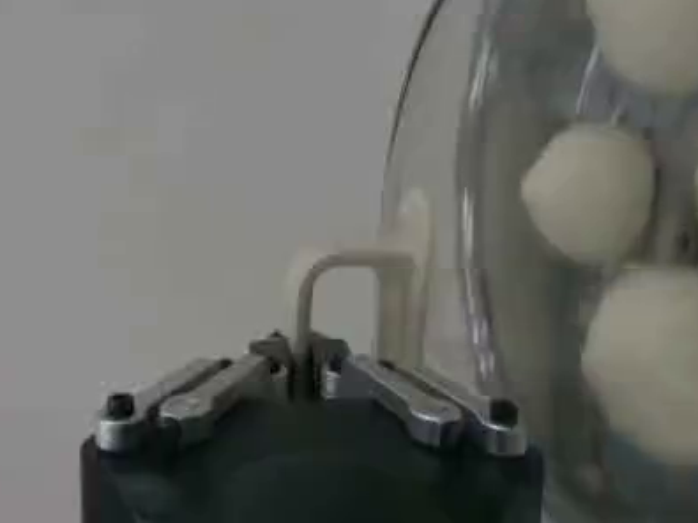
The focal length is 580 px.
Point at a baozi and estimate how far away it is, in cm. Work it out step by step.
Location: (592, 191)
Opposite edges: (588, 124), (588, 264)
Size in pixels = 264 − 124 = 140 px
Actual size ≈ 7.4 cm
Depth = focal length × actual size ÷ size in pixels = 580 × 7.4 ÷ 140 = 30.7 cm
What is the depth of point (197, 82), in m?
0.54
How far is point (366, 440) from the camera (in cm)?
12.1
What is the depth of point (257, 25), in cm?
54.0
